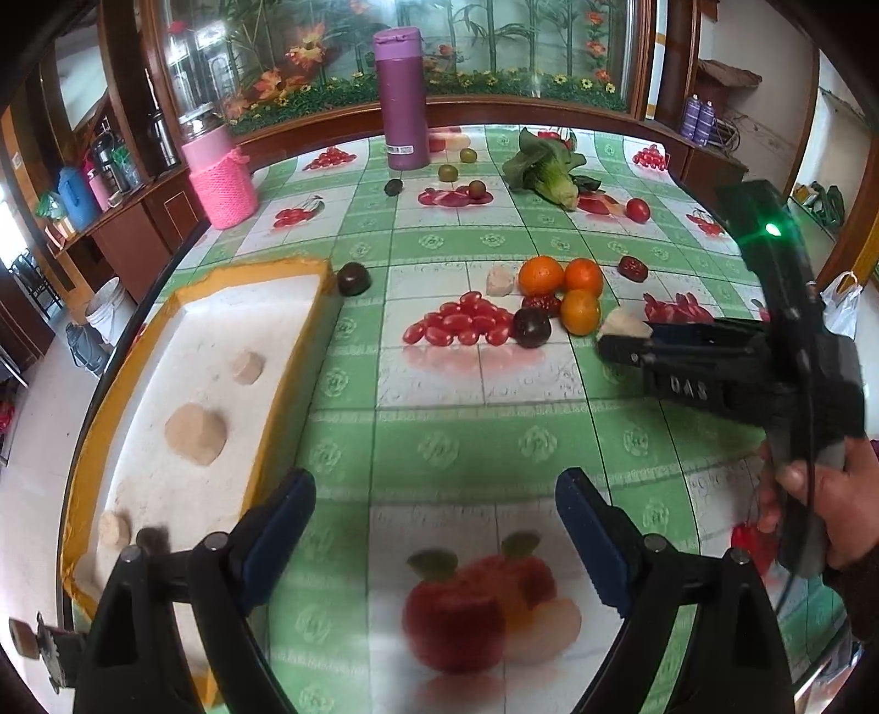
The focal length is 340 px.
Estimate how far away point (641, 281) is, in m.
0.264
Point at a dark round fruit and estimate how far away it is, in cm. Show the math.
Position in the image: (532, 328)
Opposite edges: (512, 327), (551, 327)
Size in pixels = 551 - 512 = 39 px
Physical size ≈ 2.6 cm
Depth = focal length * physical size / size in pixels = 340 * 2.6 / 39 = 22.7 cm
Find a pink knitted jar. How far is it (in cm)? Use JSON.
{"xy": [224, 187], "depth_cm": 32.1}
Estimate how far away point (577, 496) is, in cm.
9.4
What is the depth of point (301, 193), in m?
0.402
